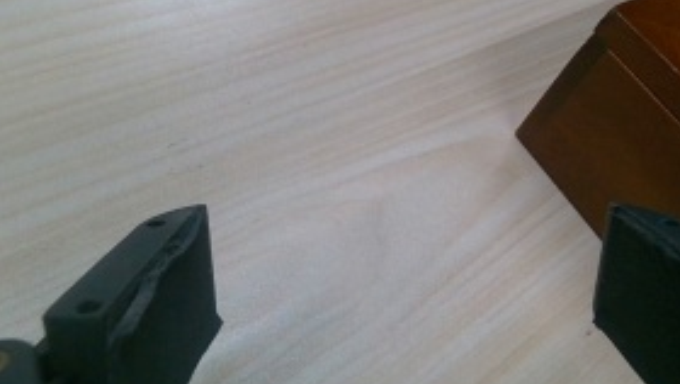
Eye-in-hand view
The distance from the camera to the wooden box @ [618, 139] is 16cm.
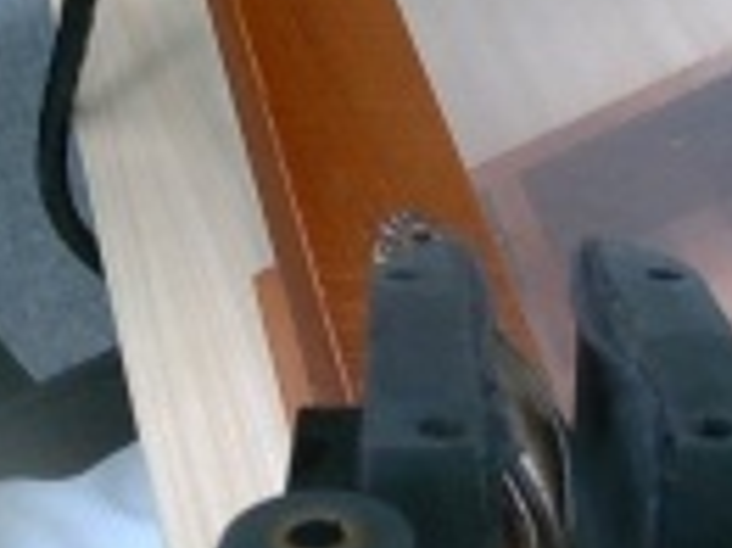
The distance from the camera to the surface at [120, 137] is 42cm.
